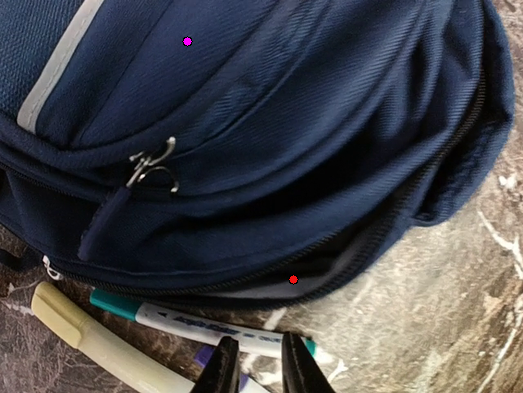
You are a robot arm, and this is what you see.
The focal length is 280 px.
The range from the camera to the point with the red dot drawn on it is 87 mm.
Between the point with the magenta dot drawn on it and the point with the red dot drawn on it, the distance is 75 mm.
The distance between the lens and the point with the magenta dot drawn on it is 57 mm.
